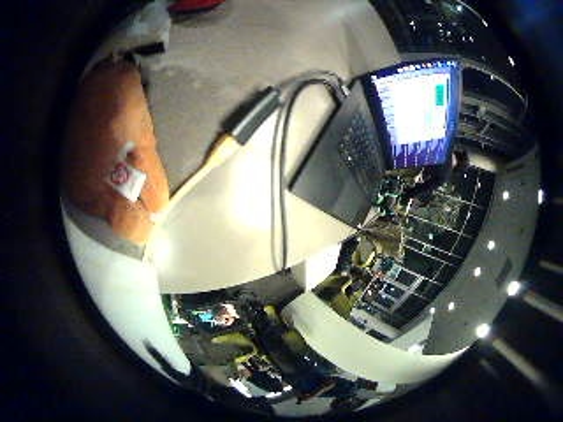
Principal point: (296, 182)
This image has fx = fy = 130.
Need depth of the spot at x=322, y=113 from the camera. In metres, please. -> That's 0.188 metres.
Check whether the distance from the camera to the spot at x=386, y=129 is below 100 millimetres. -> no
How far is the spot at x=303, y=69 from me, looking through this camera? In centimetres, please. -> Close to 14.7 centimetres.
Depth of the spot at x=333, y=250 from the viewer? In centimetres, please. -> The camera is 116.0 centimetres from the spot at x=333, y=250.
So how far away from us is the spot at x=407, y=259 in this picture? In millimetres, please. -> Its depth is about 3996 millimetres.
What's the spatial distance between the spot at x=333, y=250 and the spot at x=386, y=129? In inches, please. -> Looks like 48.1 inches.
